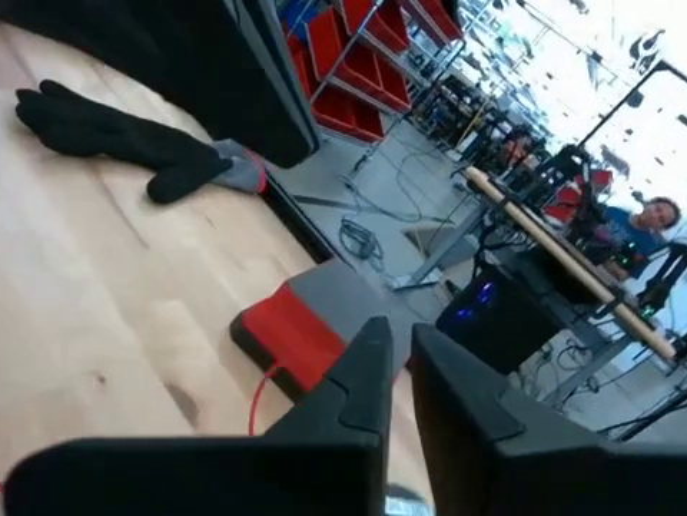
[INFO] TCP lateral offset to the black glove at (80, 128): left: 221 mm
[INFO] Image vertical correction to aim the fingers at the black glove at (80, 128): up
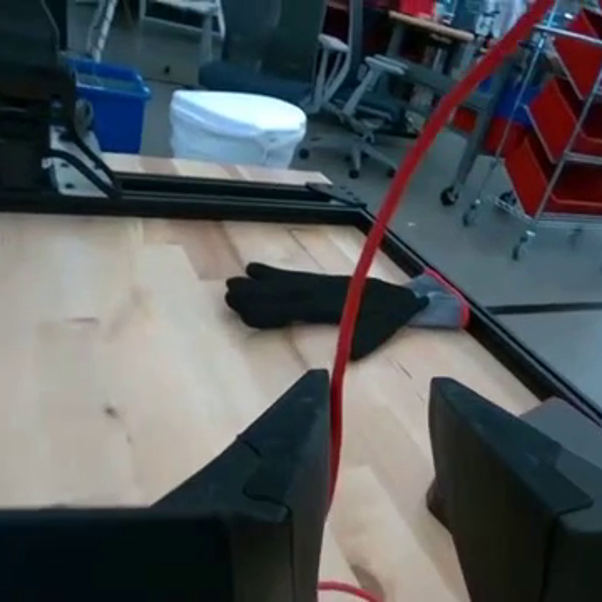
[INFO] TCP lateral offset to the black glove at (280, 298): left: 54 mm
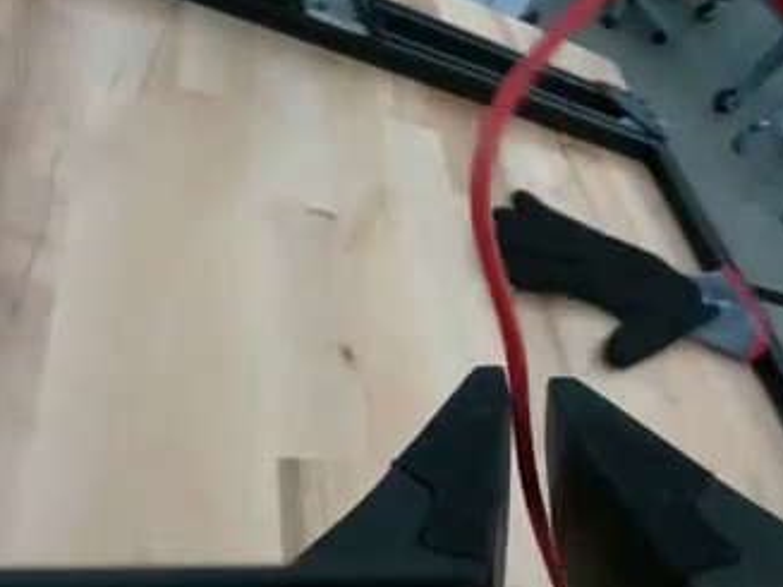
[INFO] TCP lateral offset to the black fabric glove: right: 58 mm
